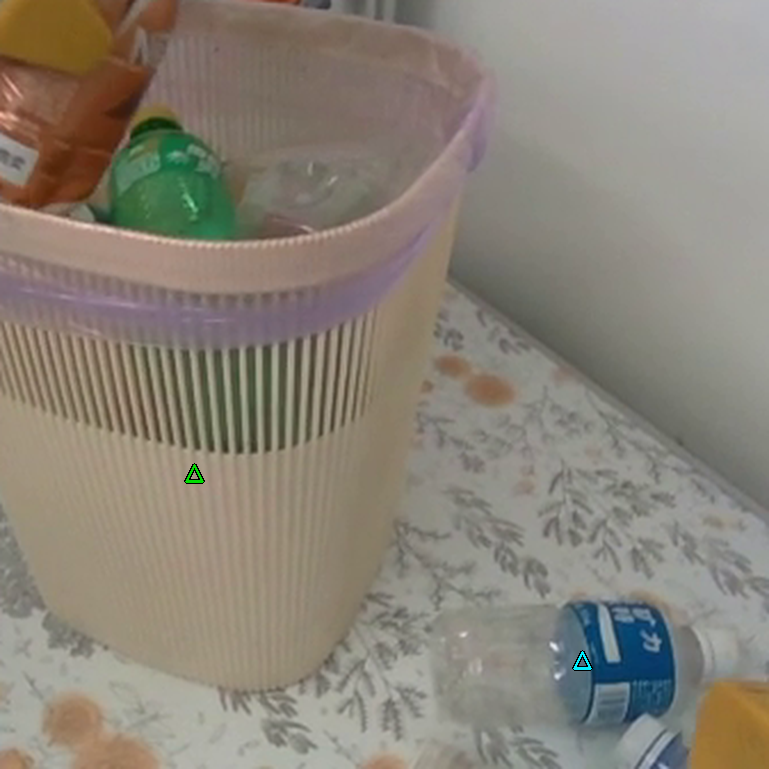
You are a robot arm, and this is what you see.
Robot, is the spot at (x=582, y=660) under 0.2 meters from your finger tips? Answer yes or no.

no

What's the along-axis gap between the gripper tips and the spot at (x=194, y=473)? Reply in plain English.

0.265 meters ahead.

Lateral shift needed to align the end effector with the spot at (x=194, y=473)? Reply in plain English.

0.060 meters to the left, approximately.

